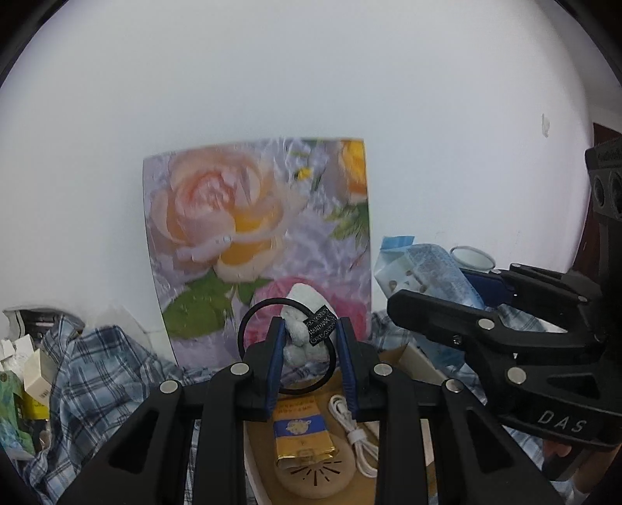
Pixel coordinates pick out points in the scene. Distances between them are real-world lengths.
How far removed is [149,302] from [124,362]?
4.87 inches

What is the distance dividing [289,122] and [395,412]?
0.35m

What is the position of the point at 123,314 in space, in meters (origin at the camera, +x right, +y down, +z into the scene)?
(-0.331, 0.092, 0.319)

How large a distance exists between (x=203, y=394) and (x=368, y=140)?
397 mm

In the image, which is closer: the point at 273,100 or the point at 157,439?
the point at 157,439

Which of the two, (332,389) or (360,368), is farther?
(332,389)

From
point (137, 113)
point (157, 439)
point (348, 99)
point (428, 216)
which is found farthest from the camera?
point (428, 216)

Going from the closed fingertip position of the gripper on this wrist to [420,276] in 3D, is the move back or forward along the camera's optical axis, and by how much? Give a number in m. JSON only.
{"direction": "back", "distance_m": 0.027}

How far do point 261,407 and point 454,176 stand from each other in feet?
1.81

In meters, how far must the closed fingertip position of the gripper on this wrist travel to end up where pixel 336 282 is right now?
0.20

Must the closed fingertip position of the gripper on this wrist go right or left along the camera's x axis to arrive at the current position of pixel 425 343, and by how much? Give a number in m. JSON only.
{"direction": "right", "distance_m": 0.057}

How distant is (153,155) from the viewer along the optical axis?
0.24 meters

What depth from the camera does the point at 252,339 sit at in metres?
0.31

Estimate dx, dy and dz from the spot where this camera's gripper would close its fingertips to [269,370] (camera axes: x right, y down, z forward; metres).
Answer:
(-0.015, 0.006, -0.047)

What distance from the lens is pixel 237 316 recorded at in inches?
11.68

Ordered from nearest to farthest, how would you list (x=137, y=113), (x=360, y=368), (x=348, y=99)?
(x=360, y=368) < (x=137, y=113) < (x=348, y=99)

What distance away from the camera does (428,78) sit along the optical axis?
32.2 cm

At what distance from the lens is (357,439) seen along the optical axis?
0.653 ft

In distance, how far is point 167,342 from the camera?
1.149ft

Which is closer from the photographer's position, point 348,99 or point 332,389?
point 332,389

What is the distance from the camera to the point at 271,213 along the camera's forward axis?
285mm

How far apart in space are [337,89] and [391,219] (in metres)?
0.25

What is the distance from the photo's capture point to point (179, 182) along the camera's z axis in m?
0.25

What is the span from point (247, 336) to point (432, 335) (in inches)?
10.52

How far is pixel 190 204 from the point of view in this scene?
10.19 inches

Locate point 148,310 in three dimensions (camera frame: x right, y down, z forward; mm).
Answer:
(-284, 85, 342)

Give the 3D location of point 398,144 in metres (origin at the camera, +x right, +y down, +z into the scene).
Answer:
(0.156, -0.209, 0.368)
